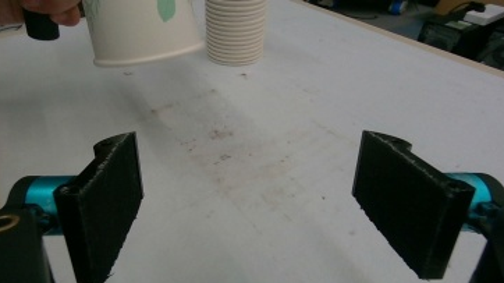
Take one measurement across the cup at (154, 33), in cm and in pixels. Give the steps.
True size: about 6.1 cm
Opposite edges: (89, 33), (198, 33)
Apparent size = 198 - 89 = 109 px
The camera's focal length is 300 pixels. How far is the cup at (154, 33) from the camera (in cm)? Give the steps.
Depth = focal length * true size / apparent size = 300 * 6.1 / 109 = 16.8 cm
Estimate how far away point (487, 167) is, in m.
0.24
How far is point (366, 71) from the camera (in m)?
0.36
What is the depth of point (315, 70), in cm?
36.1
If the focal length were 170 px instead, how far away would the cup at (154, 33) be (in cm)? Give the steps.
Depth = focal length * true size / apparent size = 170 * 6.1 / 109 = 9.5 cm
